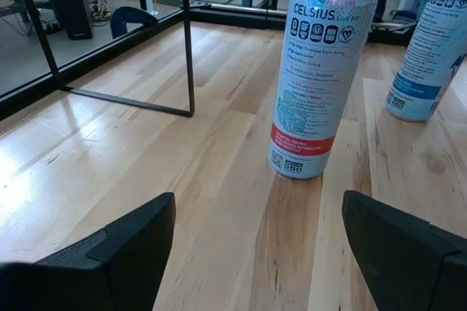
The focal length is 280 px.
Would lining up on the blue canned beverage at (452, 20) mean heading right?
yep
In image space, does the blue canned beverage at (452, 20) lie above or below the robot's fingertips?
above
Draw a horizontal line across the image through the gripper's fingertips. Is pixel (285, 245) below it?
yep
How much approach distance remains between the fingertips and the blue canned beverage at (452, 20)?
0.213 m
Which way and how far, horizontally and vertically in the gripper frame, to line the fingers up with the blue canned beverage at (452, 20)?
0.209 m to the right, 0.090 m up
